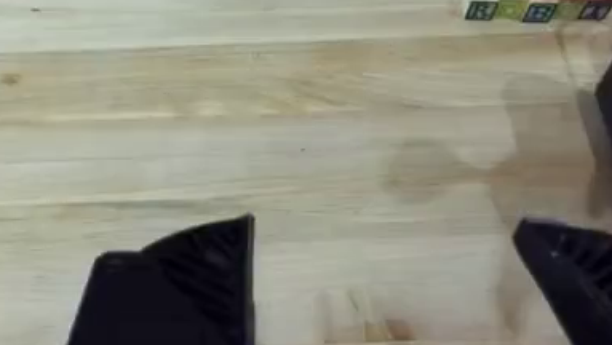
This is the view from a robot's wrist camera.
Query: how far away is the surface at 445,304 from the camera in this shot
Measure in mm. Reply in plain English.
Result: Along the camera's viewing axis, the surface at 445,304 is 501 mm out.
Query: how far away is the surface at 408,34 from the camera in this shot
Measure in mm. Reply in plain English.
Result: Along the camera's viewing axis, the surface at 408,34 is 640 mm out.
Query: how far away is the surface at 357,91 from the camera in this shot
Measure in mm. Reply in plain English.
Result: Along the camera's viewing axis, the surface at 357,91 is 601 mm out.
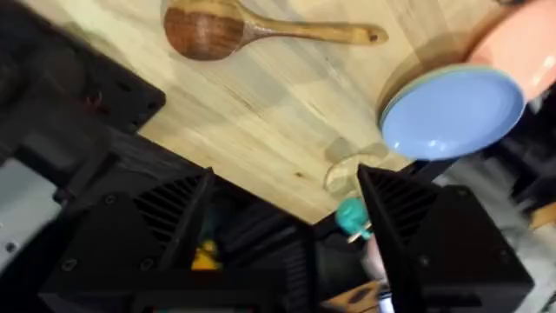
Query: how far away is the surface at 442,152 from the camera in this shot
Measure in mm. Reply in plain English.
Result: Along the camera's viewing axis, the surface at 442,152 is 487 mm out.
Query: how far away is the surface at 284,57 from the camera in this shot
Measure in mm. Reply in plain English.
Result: Along the camera's viewing axis, the surface at 284,57 is 363 mm out.
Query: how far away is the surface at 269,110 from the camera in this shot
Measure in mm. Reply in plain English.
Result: Along the camera's viewing axis, the surface at 269,110 is 410 mm out.
